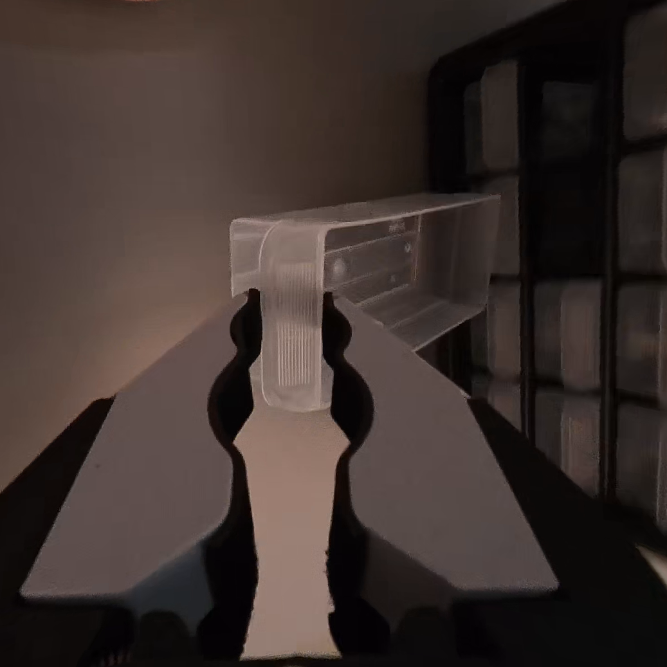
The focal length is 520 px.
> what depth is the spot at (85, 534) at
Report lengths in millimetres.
Roughly 68 mm from the viewpoint.
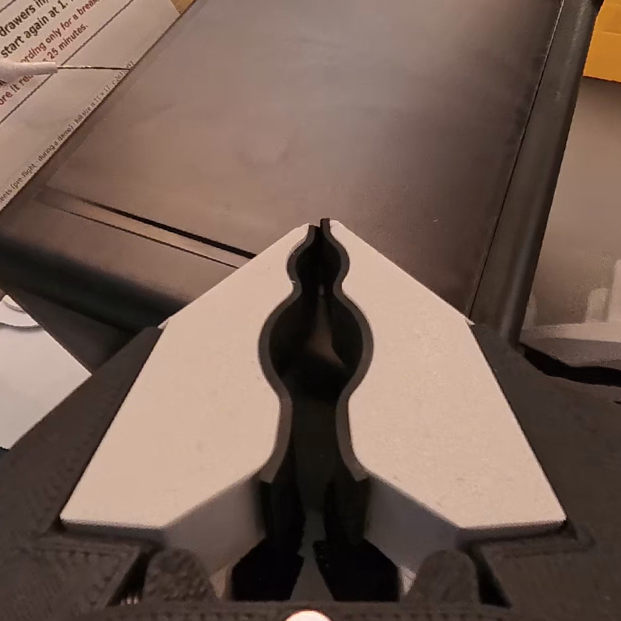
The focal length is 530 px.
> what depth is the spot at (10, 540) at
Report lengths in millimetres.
Roughly 66 mm from the viewpoint.
